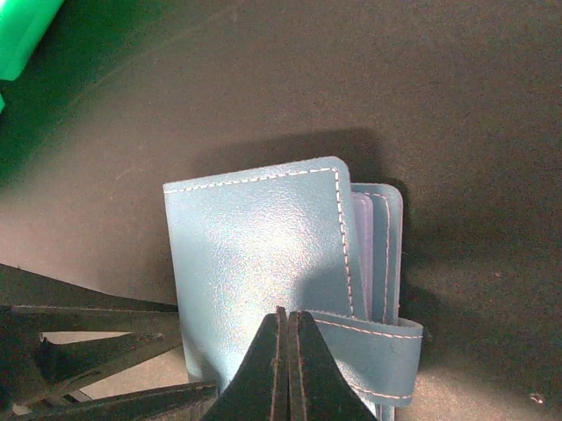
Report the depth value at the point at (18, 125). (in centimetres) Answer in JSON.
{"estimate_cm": 19.5}

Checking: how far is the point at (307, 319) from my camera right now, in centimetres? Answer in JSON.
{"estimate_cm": 8.3}

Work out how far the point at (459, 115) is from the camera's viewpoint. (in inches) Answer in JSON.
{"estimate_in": 3.5}

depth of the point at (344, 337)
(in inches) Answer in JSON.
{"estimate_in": 3.6}

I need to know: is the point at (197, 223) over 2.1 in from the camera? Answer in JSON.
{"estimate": true}

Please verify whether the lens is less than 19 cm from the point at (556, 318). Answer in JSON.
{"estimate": true}

